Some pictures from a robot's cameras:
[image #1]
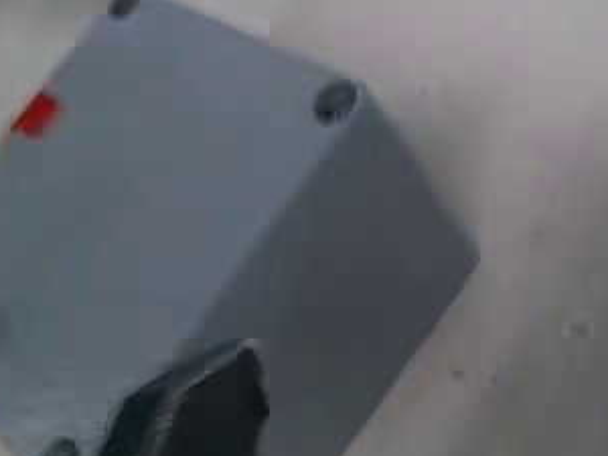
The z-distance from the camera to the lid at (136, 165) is 13.7cm.
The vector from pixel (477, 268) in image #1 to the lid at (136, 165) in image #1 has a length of 6.8cm.
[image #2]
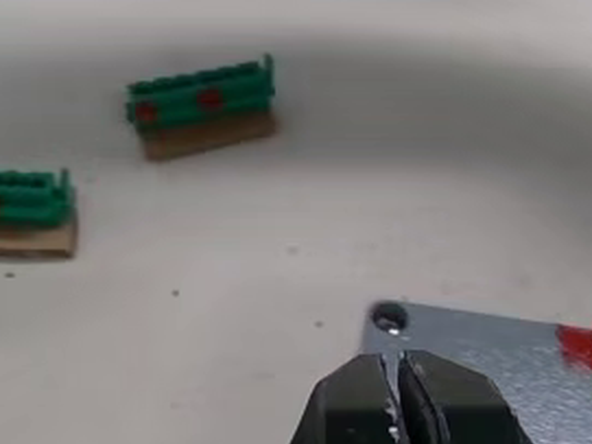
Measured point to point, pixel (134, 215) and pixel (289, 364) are 7.0cm apart.
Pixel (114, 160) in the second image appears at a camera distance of 27.5cm.
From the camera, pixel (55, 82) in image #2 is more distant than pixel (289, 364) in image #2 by 7.4cm.
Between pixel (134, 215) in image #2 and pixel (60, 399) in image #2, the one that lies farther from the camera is pixel (134, 215) in image #2.
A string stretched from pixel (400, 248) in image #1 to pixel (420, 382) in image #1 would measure 3.0cm.
